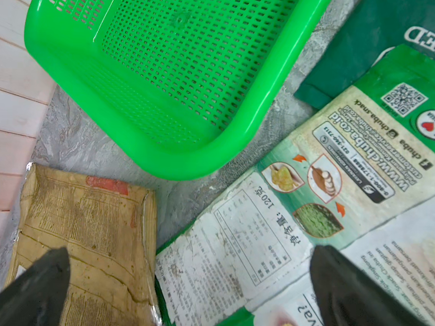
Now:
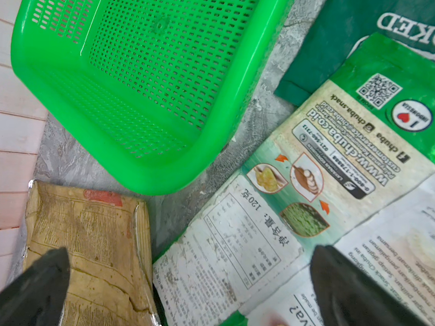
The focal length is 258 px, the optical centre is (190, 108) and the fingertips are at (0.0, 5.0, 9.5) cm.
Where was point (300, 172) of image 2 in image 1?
[318, 173]
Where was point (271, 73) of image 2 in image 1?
[291, 76]
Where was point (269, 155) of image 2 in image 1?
[286, 154]
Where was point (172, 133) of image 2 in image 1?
[185, 125]
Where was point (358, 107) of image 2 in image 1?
[382, 114]
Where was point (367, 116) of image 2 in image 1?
[391, 123]
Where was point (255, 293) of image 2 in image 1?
[262, 290]
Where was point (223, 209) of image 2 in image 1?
[234, 205]
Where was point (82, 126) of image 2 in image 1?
[99, 108]
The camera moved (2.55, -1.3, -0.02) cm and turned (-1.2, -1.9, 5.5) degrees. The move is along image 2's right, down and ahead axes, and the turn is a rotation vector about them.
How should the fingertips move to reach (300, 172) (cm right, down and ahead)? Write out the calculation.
Same point in image 1: (318, 173)
Lens distortion: small
Without the rotation = (318, 173) rotated by (1.2, 1.9, -5.5) degrees = (334, 155)
Parallax in x = 334 - 300 = 34 px
Pixels from centre = 334 - 190 = 144 px
Depth = (focal length · move right - pixels from centre · move ahead) / parallax = (258 · 2.55 - 144 · (-0.02)) / 34 = (657.9 - (-2.88)) / 34 = 660.78 / 34 = 19.4 cm
Right of the camera ≈ 8.3 cm
Down from the camera ≈ 4.5 cm
From the fingertips = (right, down, depth) - fingertips = (8.3, 4.5, 19.4) - (0.0, 5.0, 9.5) = (8.3, -0.5, 9.9) cm
Between the fingers? no
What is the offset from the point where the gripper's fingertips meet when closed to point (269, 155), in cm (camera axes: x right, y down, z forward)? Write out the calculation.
Same point in image 1: (286, 154)
Lens distortion: small
Without the rotation = (286, 154) rotated by (1.2, 1.9, -5.5) degrees = (299, 139)
Parallax in x = 299 - 269 = 30 px
Pixels from centre = 299 - 190 = 109 px
Depth = (focal length · move right - pixels from centre · move ahead) / parallax = (258 · 2.55 - 109 · (-0.02)) / 30 = (657.9 - (-2.18)) / 30 = 660.08 / 30 = 22.0 cm
Right of the camera ≈ 6.7 cm
Down from the camera ≈ 3.7 cm
From the fingertips = (right, down, depth) - fingertips = (6.7, 3.7, 22.0) - (0.0, 5.0, 9.5) = (6.7, -1.3, 12.5) cm
Between the fingers? no
